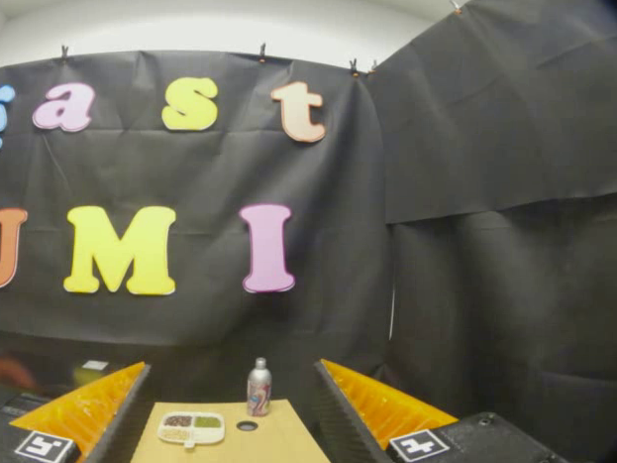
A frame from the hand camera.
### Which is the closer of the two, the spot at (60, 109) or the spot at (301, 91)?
The spot at (60, 109).

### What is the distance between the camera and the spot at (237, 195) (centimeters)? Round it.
107 centimeters.

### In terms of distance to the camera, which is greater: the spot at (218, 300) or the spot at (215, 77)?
The spot at (215, 77).

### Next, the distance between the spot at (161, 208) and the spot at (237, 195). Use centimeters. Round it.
27 centimeters.

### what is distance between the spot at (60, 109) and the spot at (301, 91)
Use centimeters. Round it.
103 centimeters.

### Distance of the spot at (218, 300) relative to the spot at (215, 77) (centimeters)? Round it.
104 centimeters.

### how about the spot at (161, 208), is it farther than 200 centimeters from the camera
No.

